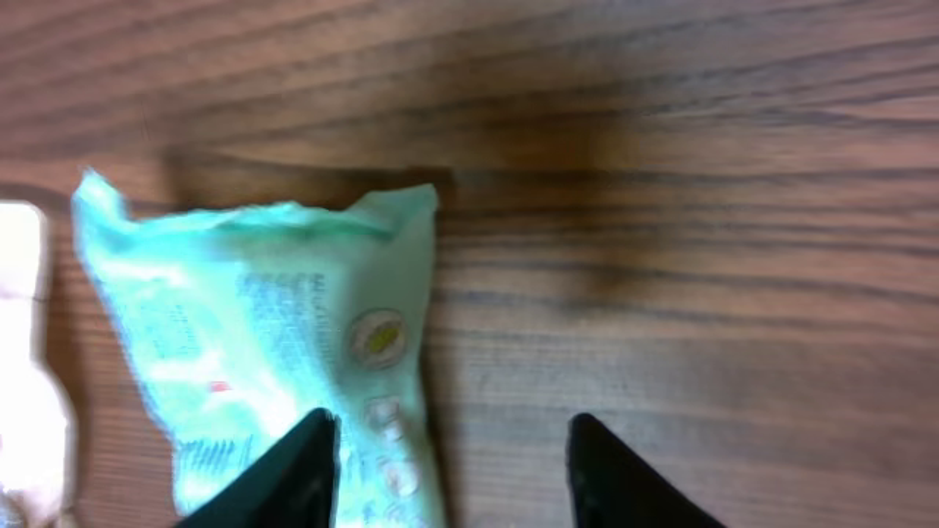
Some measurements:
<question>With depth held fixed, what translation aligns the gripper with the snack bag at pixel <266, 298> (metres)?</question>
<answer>left: 0.038; up: 0.027</answer>
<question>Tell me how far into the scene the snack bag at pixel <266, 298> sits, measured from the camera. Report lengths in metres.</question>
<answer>0.091</answer>
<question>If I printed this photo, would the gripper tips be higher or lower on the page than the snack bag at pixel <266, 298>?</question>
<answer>lower</answer>
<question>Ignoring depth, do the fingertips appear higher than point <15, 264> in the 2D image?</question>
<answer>no</answer>
